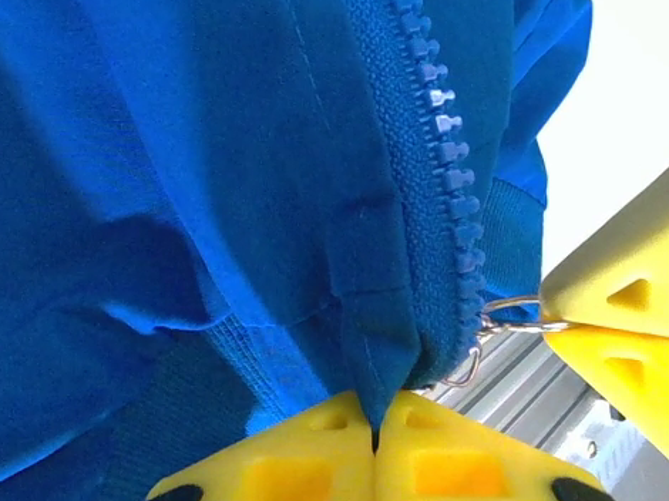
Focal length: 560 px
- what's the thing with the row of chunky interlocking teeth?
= It's a zipper on a piece of clothing.
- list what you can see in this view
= A blue garment with a zipper, yellow gripper fingers, a thin metal wire loop, a grey ridged metal-looking surface and a plain white area.
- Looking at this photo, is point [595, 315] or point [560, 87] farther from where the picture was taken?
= point [560, 87]
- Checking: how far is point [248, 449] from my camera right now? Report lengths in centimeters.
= 8
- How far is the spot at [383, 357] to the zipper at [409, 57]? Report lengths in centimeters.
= 5
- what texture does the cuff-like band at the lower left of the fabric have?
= It has a ribbed texture with fine parallel lines.
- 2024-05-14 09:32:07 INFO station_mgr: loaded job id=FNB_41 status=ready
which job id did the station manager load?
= FNB_41
